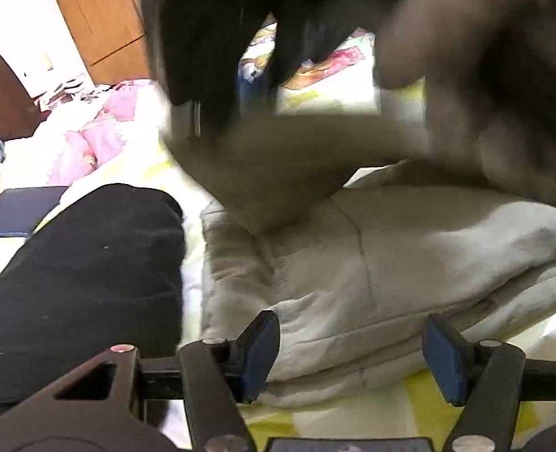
Which one is closer to the lens, the surface at (x=101, y=86) or the surface at (x=140, y=143), in this image? -> surface at (x=140, y=143)
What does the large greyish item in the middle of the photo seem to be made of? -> It seems to be made of soft woven fabric.
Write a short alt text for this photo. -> A gripper's-eye view of folded clothes lying on a yellow and white patterned cloth, with a blurry dark shape close to the camera.
Find which of the surface at (x=119, y=113) and the surface at (x=201, y=398) lies farther from the camera. -> surface at (x=119, y=113)
Find the depth of the black folded garment located at (x=81, y=272). (in inches) -> 11.7
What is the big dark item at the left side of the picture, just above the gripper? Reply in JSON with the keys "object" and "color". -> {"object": "folded garment", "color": "black"}
